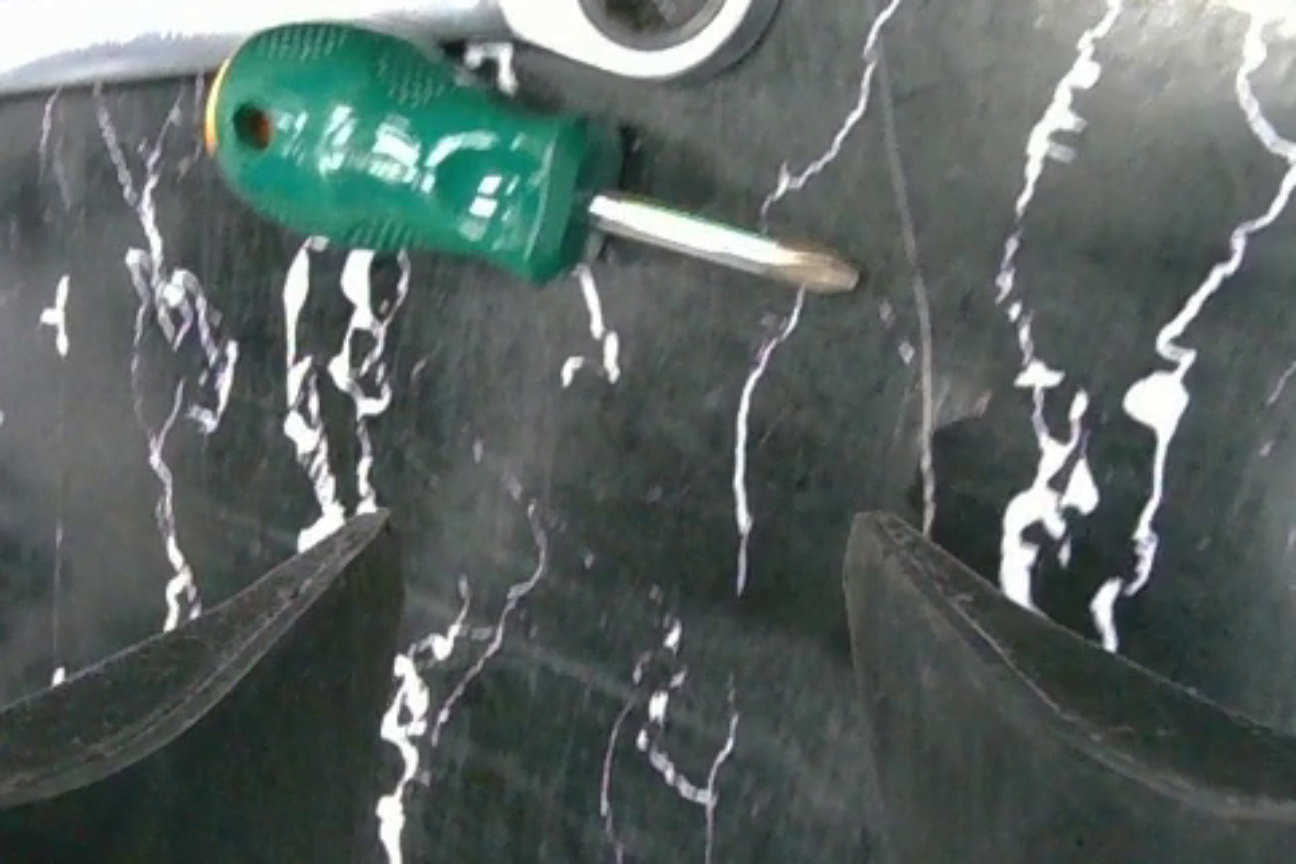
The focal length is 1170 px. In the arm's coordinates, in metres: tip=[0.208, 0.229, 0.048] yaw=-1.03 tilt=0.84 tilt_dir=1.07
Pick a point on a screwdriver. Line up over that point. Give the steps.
Screwdriver: pixel (385, 156)
Where the gripper would land: (733, 476)
Gap right in the picture ≈ -0.039 m
Gap up in the picture ≈ 0.048 m
Picture right, in the arm's axes = (cos(yaw), sin(yaw)) = (cos(-1.03), sin(-1.03)) = (0.515, -0.857)
Picture up, in the arm's axes = (-sin(yaw), cos(yaw)) = (0.857, 0.515)
Move = gap right × picture right + gap up × picture up = -0.039 × (0.515, -0.857) + 0.048 × (0.857, 0.515) = (0.021, 0.058) m
Target = tip + move = (0.208, 0.229) + (0.021, 0.058) = (0.229, 0.287) m
Length of the move = √(0.021² + 0.058²) = 0.062 m
Lined up before the move (within 0.02 m)? 0.062 ≥ 0.02, so no
